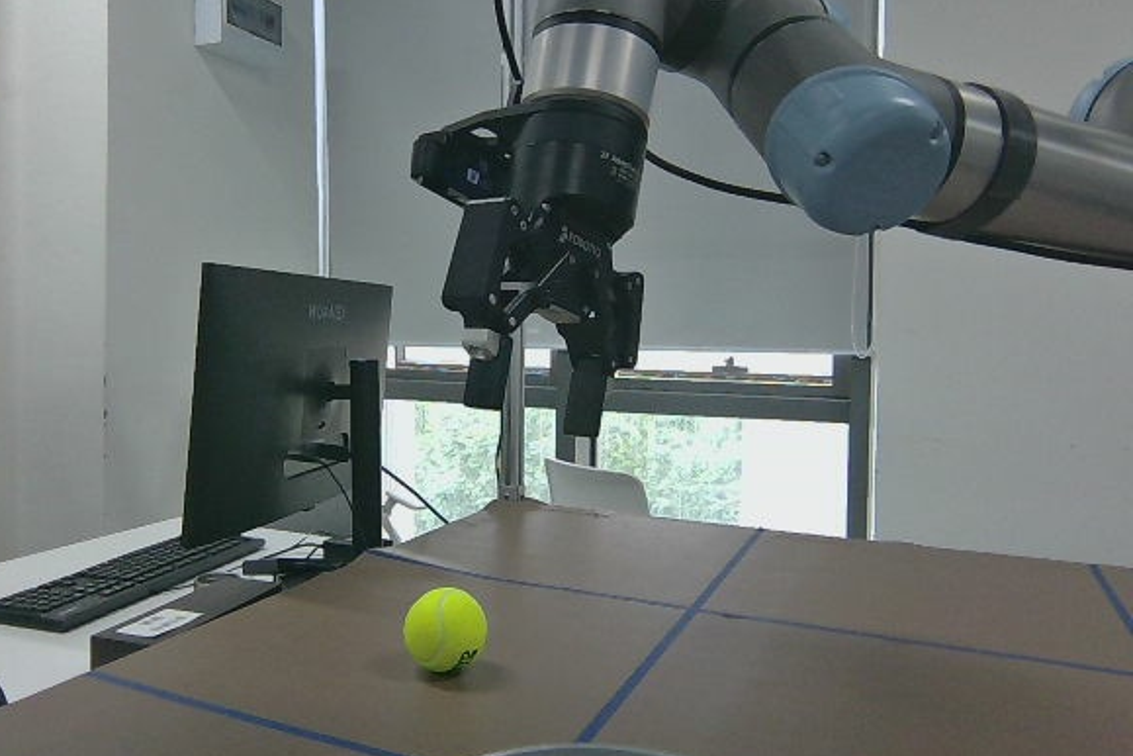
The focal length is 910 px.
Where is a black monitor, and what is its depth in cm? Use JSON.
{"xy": [282, 335], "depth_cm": 114.4}
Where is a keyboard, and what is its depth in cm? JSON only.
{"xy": [90, 594], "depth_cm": 119.0}
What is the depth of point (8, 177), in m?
2.308
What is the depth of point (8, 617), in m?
1.118
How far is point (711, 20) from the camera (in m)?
0.510
